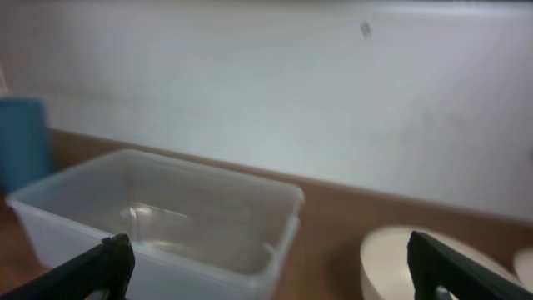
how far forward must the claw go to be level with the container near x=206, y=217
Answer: 285 mm
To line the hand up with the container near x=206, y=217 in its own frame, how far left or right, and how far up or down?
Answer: left 97 mm / down 215 mm
